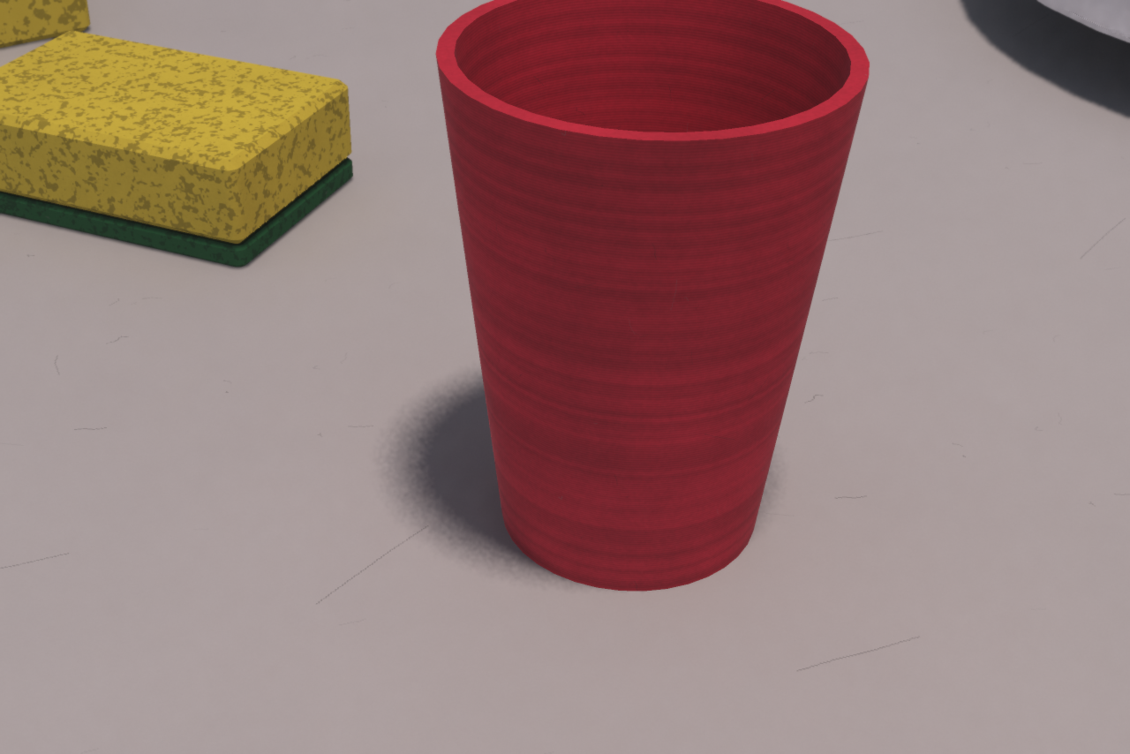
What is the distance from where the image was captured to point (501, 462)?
0.293 metres

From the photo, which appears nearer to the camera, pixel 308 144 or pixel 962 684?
pixel 962 684

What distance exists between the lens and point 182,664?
274 millimetres

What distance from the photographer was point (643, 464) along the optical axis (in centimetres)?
27.3

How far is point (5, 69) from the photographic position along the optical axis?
0.422 meters

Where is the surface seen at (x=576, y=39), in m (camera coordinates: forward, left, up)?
(0.291, -0.002, 0.062)

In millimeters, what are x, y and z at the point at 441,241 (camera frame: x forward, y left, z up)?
(406, 31, 35)

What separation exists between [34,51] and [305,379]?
0.489 feet

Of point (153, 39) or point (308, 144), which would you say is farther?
point (153, 39)

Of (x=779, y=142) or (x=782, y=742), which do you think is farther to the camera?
(x=782, y=742)

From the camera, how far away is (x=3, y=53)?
1.663 feet

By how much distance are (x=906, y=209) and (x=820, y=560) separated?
6.07 inches

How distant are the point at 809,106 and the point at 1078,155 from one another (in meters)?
0.207

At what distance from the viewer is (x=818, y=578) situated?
297 millimetres

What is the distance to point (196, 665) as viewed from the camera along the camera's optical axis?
0.274 meters

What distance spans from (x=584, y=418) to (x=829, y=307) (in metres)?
0.130

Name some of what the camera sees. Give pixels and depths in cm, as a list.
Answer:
- cup [643, 260]: 24.6 cm

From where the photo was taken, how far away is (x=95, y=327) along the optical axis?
1.205 ft
